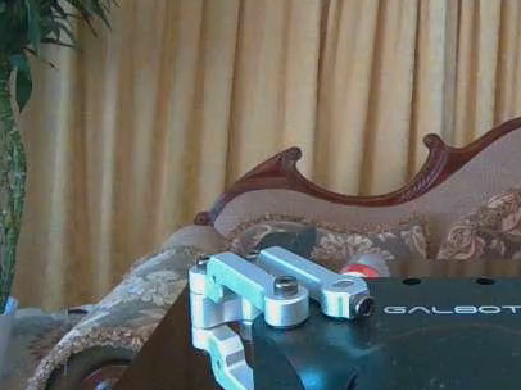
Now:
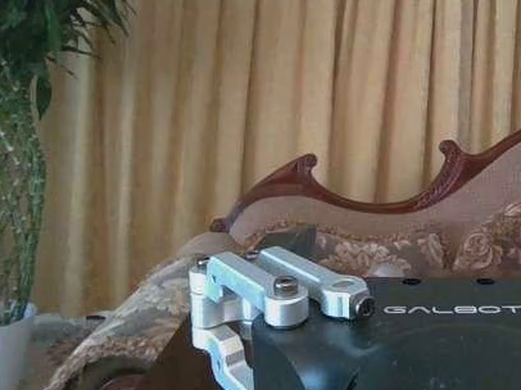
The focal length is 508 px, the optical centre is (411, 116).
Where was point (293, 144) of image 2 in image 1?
[277, 137]
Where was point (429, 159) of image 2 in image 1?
[413, 153]
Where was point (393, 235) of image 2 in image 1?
[377, 227]
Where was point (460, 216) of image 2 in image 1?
[443, 208]
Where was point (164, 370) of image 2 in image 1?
[152, 353]
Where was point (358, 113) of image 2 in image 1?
[343, 107]
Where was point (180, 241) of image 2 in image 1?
[164, 234]
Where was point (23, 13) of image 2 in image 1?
[3, 4]
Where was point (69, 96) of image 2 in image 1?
[50, 89]
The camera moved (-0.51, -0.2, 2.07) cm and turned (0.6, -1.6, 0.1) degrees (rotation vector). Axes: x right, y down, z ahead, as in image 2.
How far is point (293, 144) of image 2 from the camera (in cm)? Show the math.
In image 1: (277, 137)
Lens distortion: small
Corrected for the turn = (277, 137) rotated by (-0.6, 1.6, -0.1) degrees = (292, 142)
Shift in y = 142 - 144 = -2 px, too small to triangulate
Depth by eye ≈ 249.3 cm
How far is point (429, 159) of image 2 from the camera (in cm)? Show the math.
In image 1: (413, 153)
Lens distortion: small
Corrected for the turn = (413, 153) rotated by (-0.6, 1.6, -0.1) degrees = (427, 158)
Shift in x = 427 - 429 = -2 px, too small to triangulate
Depth by eye ≈ 256.2 cm
